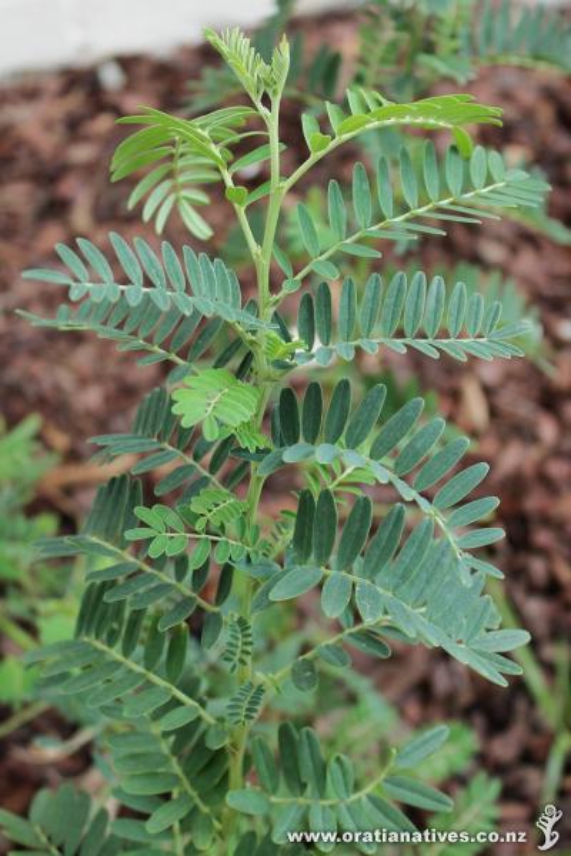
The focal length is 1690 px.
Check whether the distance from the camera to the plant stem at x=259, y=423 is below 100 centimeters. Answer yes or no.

yes

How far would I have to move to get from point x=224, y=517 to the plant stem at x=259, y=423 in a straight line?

My estimate is 30 millimeters.

